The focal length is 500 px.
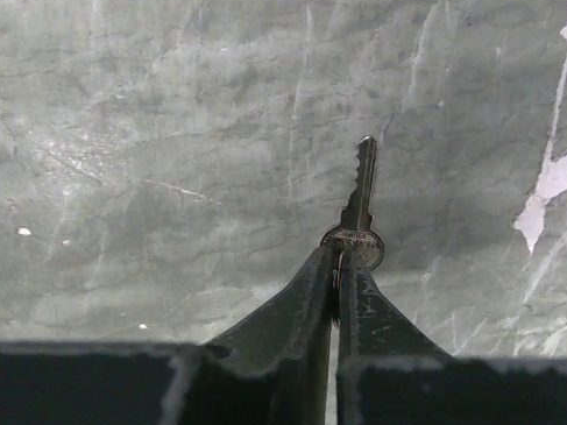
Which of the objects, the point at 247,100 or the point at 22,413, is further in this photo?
the point at 247,100

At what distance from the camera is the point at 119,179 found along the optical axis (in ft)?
0.471

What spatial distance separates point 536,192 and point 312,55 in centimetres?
7.7

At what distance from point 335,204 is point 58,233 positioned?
0.258 feet

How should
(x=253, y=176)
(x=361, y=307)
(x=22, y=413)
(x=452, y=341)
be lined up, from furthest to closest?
1. (x=452, y=341)
2. (x=253, y=176)
3. (x=361, y=307)
4. (x=22, y=413)

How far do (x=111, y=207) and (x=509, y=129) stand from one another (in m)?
0.113

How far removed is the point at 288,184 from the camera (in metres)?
0.143

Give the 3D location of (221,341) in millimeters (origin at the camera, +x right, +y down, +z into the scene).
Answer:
(-10, 21, 84)

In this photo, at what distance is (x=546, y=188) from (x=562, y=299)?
46mm

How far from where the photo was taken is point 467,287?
158 mm

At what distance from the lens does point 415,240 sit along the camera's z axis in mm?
150

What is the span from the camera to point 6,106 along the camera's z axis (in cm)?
13.5

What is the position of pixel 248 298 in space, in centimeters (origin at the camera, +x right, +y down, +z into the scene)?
(-1.0, 2.7, 16.3)

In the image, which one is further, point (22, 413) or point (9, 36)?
point (9, 36)

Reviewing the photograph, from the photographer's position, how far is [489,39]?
12.1 centimetres

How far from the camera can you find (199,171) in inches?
5.58

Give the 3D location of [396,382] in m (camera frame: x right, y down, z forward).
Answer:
(0.007, 0.011, 0.032)

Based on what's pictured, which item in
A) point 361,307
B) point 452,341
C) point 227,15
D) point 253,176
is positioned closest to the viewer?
point 361,307

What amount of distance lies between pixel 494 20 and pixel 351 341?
8.9cm

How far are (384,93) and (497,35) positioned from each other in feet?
0.106

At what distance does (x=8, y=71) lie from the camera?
0.131m

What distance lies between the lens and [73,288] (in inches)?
6.37

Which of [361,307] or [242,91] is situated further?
[242,91]
